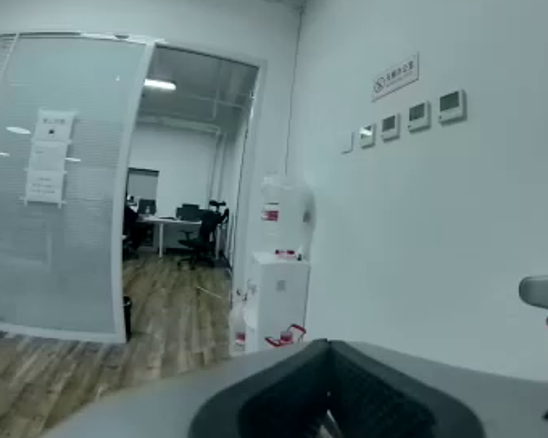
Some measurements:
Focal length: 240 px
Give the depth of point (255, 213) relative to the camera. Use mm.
Estimated at 1970 mm.

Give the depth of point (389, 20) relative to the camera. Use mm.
Estimated at 834 mm.

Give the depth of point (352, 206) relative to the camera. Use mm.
Estimated at 1022 mm.

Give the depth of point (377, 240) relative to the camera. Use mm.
Estimated at 850 mm.

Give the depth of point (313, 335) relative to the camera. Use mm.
Estimated at 1259 mm.

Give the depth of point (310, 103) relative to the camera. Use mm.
Estimated at 1557 mm.

